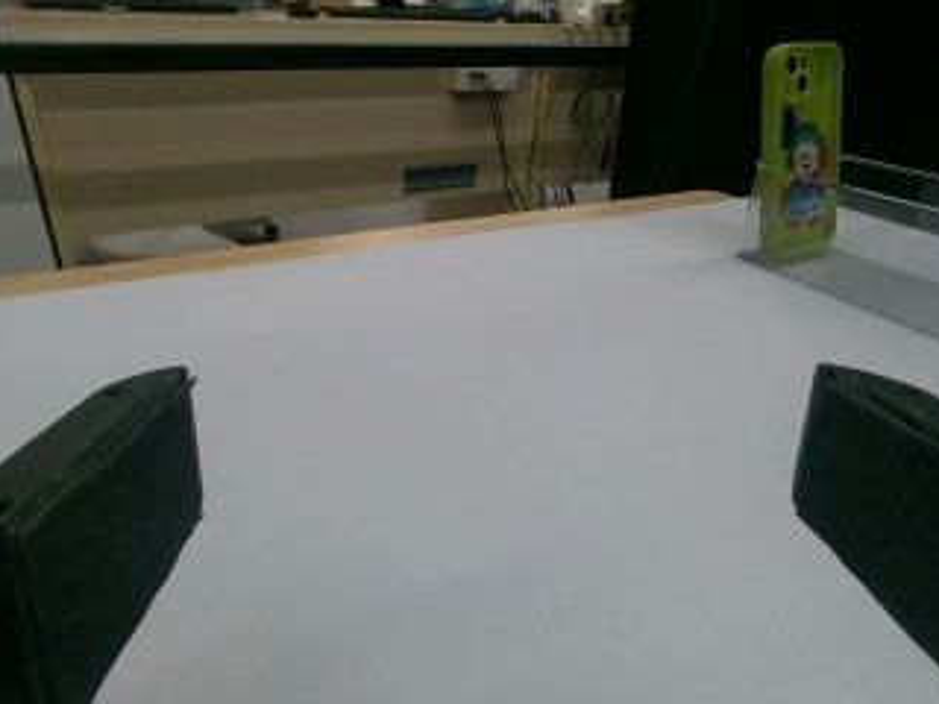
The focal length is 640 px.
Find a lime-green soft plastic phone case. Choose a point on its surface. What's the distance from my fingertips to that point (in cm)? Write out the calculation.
Where the fingertips would meet: at (481, 394), depth ≈ 11.4 cm
Lime-green soft plastic phone case: at (802, 66), depth ≈ 45.0 cm
Ahead = object depth − fingertip depth = 45.0 − 11.4 = 33.6 cm
Right of the fingertips ≈ 25.8 cm
Down from the fingertips ≈ -21.2 cm
Distance = √(ahead² + right² + down²) = √(33.6² + 25.8² + (-21.2)²) = 47.4 cm
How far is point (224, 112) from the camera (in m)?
1.37
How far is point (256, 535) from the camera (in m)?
0.23
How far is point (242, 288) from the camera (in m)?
0.42
